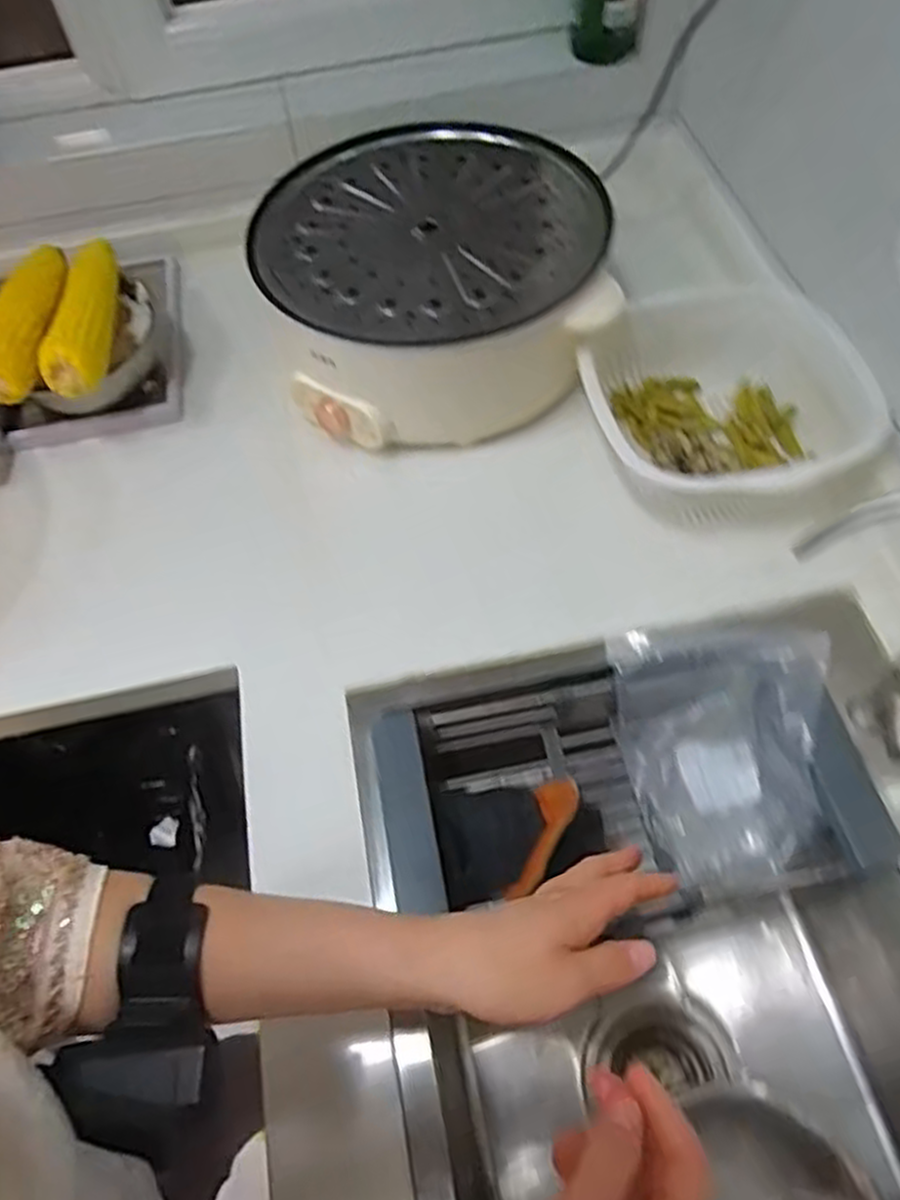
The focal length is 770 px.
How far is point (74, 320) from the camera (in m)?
0.705
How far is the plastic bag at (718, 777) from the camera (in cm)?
63.2
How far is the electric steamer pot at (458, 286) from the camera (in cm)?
77.4
